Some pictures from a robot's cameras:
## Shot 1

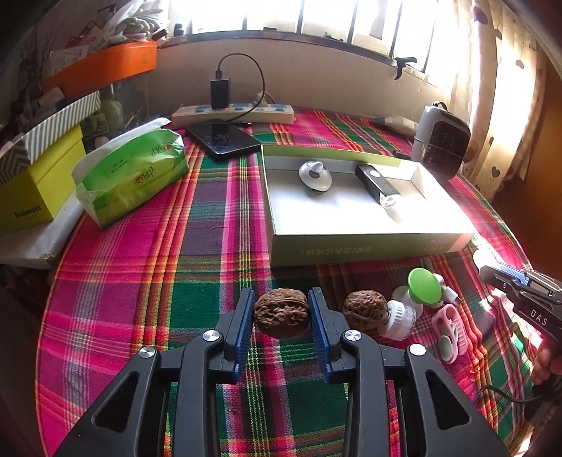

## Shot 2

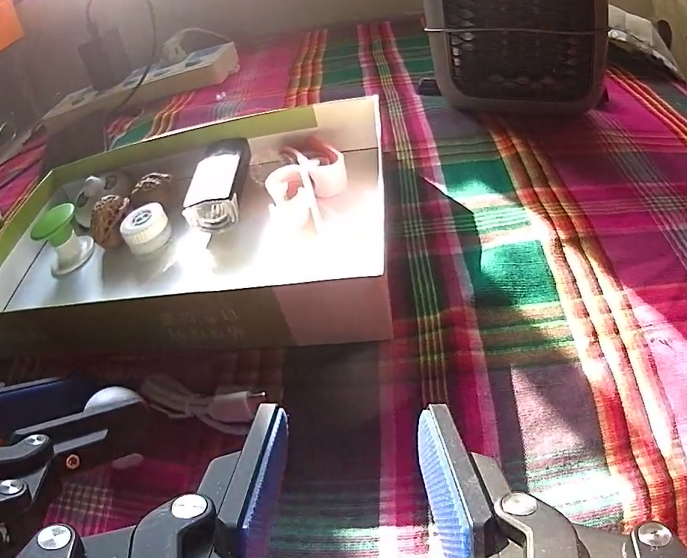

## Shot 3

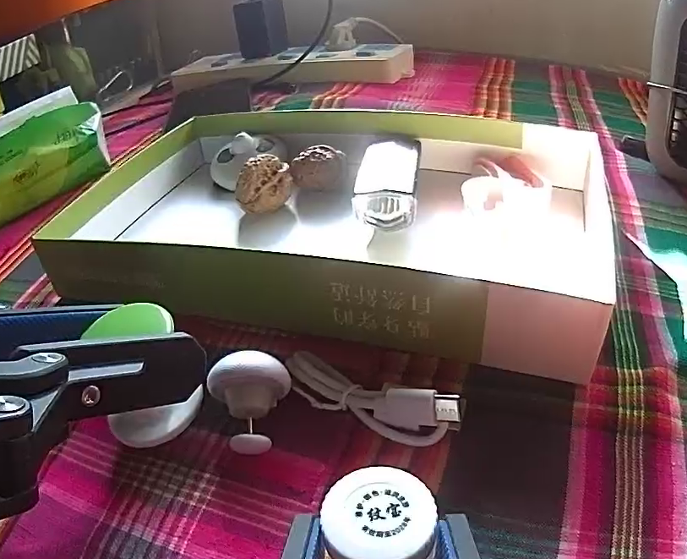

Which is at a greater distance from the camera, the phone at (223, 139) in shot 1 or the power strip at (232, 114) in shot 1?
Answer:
the power strip
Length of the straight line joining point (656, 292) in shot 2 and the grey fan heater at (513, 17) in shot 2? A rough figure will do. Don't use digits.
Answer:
eighteen centimetres
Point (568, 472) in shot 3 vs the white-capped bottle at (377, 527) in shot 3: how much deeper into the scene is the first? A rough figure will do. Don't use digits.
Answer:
three centimetres
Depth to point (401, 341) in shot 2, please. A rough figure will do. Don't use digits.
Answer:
seventeen centimetres
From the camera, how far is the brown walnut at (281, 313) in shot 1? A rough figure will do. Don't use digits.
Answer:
ten centimetres
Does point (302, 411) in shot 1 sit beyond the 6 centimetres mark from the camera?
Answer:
yep
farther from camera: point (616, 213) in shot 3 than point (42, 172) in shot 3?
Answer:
nope
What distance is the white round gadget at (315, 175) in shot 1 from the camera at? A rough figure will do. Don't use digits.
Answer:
twenty-three centimetres
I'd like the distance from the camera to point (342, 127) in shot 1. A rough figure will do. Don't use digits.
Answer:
forty-three centimetres
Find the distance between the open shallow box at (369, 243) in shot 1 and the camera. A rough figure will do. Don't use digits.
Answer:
sixteen centimetres
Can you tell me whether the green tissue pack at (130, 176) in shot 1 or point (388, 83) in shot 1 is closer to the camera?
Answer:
the green tissue pack at (130, 176) in shot 1
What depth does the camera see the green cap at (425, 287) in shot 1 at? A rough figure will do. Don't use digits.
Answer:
thirteen centimetres
